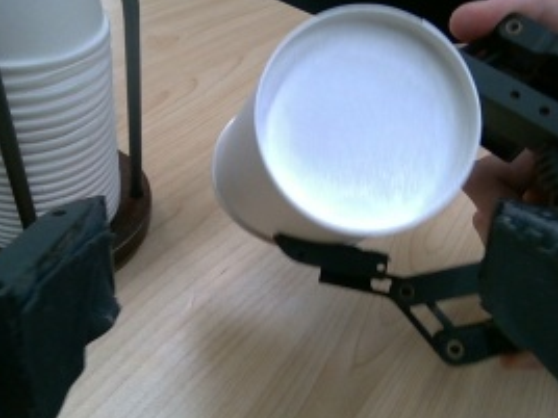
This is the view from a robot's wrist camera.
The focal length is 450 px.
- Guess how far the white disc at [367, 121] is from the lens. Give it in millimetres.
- 124 mm.
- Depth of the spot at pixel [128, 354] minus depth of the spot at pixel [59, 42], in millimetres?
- 43 mm.
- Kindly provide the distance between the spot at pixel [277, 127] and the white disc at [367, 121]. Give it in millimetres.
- 24 mm.
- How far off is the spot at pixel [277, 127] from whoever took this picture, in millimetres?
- 121 mm.
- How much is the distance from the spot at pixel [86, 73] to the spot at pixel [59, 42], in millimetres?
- 17 mm.
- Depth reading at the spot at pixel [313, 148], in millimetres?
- 123 mm.
